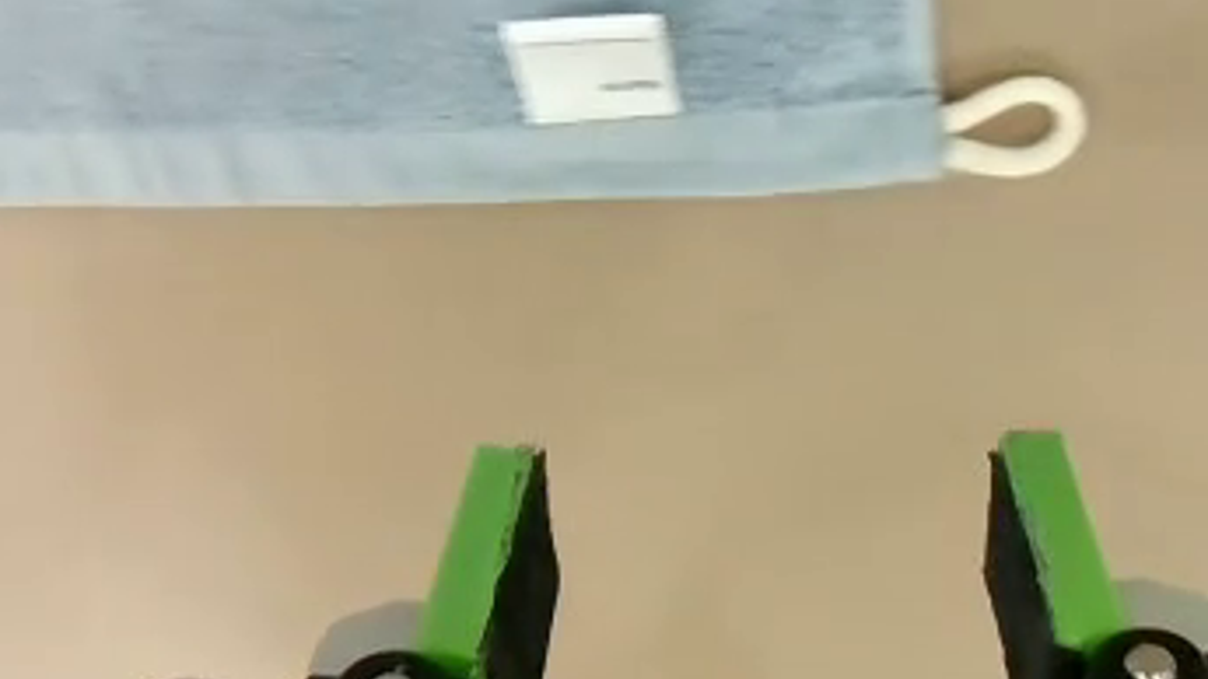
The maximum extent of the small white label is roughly 4 cm.
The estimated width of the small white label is 2 cm.
